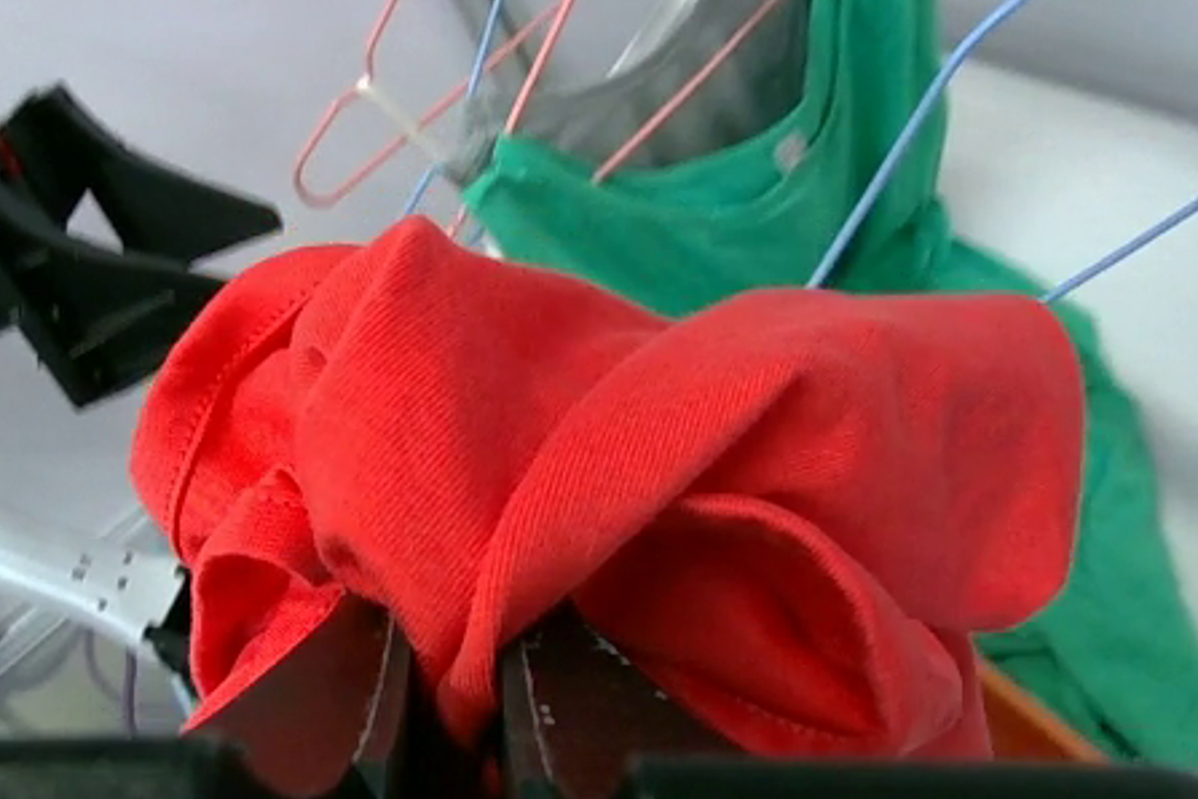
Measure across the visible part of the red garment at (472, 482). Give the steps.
Physical size ≈ 13.0 cm
Endpoints: (135, 459), (1073, 525)
Size in the image = √((1073 − 135)² + (525 − 459)²) = 940 px
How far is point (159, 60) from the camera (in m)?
0.799
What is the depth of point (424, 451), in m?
0.100
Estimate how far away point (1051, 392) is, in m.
0.133
